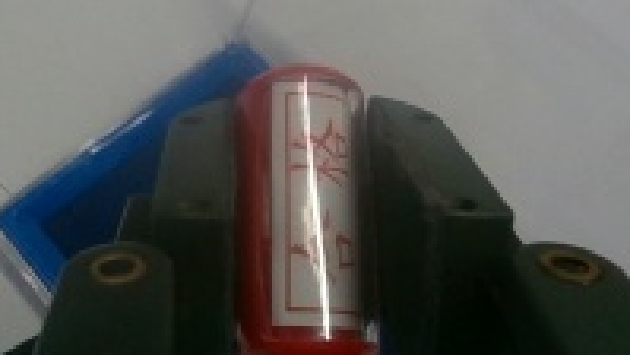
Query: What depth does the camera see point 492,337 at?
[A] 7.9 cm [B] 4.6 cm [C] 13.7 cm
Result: [A]
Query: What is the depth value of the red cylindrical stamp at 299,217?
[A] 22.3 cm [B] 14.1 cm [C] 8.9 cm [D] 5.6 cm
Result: [C]
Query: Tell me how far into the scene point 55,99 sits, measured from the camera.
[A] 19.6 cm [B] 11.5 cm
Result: [A]
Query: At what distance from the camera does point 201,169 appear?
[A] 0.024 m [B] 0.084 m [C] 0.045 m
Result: [B]
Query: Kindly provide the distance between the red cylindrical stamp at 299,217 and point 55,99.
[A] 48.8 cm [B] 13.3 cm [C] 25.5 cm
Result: [B]
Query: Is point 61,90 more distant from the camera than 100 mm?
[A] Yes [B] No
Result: [A]
